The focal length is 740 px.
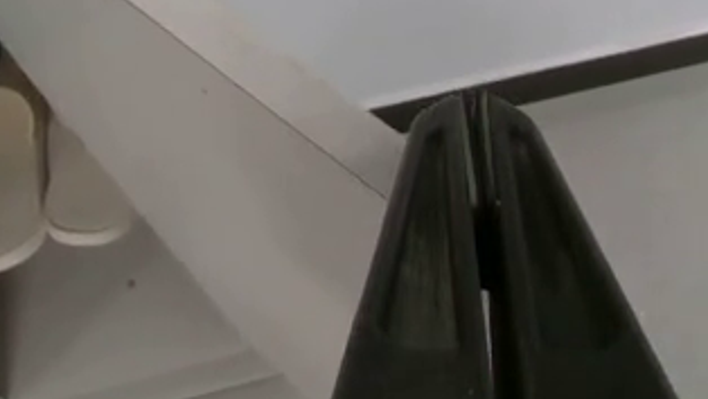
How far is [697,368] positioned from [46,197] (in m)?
0.81

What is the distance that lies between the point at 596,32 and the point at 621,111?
15.0cm

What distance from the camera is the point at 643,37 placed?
1057mm

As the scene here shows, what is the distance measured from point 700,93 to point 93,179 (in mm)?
892

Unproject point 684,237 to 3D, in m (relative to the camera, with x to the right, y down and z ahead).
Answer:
(0.471, 0.054, 1.020)

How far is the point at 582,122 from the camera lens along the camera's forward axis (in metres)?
1.11

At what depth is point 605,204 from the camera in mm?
1053

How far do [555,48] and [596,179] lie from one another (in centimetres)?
20.4

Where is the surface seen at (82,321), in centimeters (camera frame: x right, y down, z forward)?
(-32.2, 14.3, 91.7)

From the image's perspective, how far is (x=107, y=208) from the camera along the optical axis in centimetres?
67.3

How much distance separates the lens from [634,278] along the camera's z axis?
100.7cm

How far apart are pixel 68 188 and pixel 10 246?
0.227 ft

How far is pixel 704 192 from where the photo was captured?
1.04 m

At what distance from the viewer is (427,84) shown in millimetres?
1052

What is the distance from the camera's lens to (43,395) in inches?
34.52

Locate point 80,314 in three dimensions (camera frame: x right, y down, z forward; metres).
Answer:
(-0.326, 0.135, 0.919)

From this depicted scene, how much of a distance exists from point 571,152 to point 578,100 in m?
0.09

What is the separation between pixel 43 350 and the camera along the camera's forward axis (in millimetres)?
901
